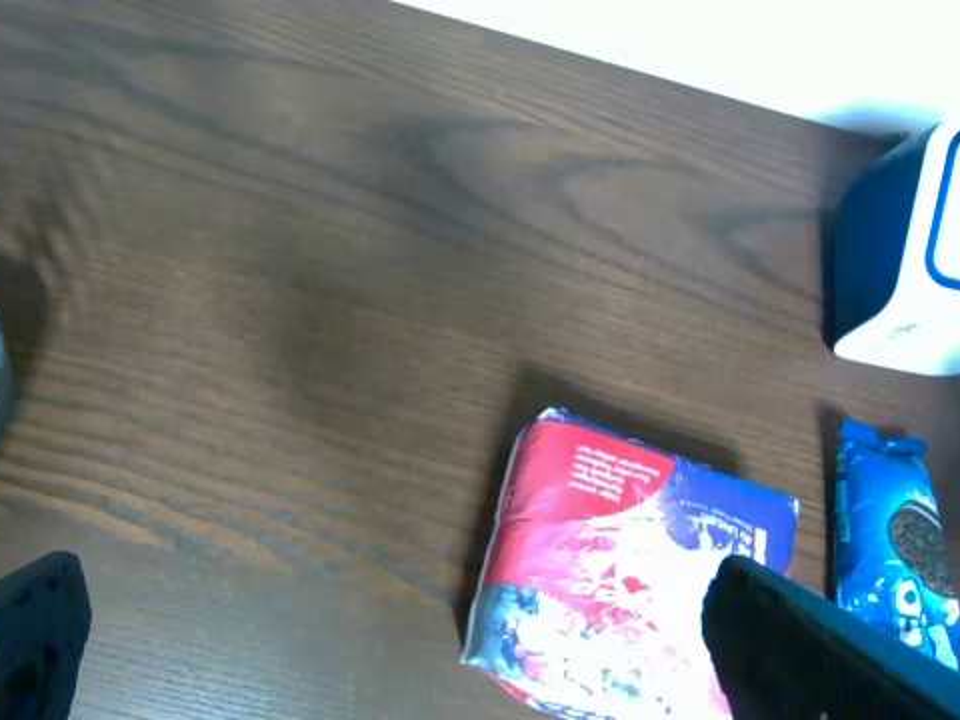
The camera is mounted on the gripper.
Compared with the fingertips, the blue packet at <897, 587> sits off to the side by 10 in right.
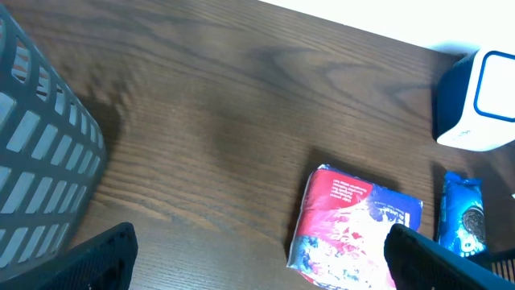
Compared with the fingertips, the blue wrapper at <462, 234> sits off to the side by 10 in right.
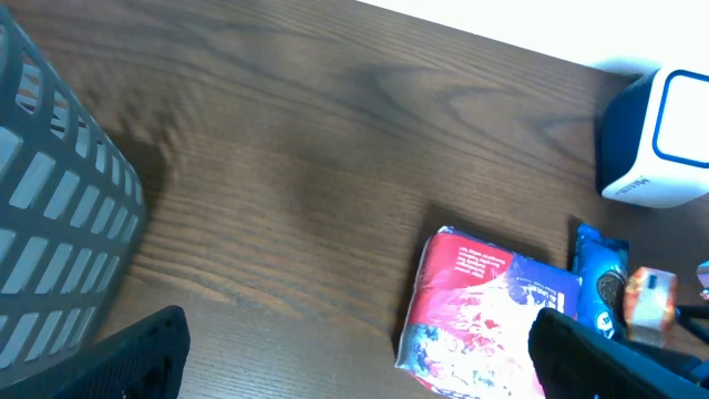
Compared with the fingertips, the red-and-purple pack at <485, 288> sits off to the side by 4 in right.
